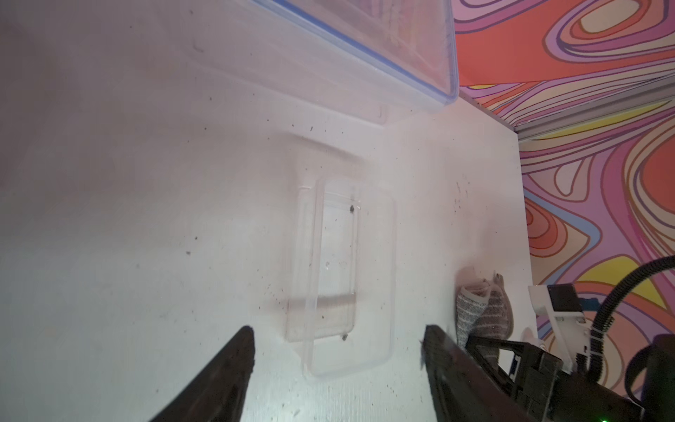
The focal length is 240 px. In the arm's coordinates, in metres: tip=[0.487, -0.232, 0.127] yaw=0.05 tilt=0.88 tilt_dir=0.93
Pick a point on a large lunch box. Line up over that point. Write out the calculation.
Large lunch box: pixel (365, 55)
Going straight down, the gripper lands at: (253, 298)
Error right in the image ~ 0.038 m
Error up in the image ~ 0.155 m
Image right, in the arm's axes = (cos(yaw), sin(yaw)) = (cos(0.05), sin(0.05)) = (0.999, 0.050)
Image up, in the arm's axes = (-sin(yaw), cos(yaw)) = (-0.050, 0.999)
Move = error right * image right + error up * image up = 0.038 * (0.999, 0.050) + 0.155 * (-0.050, 0.999) = (0.030, 0.157) m
New position = tip + move = (0.487, -0.232) + (0.030, 0.157) = (0.517, -0.075) m
Length of the move = sqrt(0.030**2 + 0.157**2) = 0.160 m
Lined up before moving (within 0.02 m)? 0.160 >= 0.02, so no
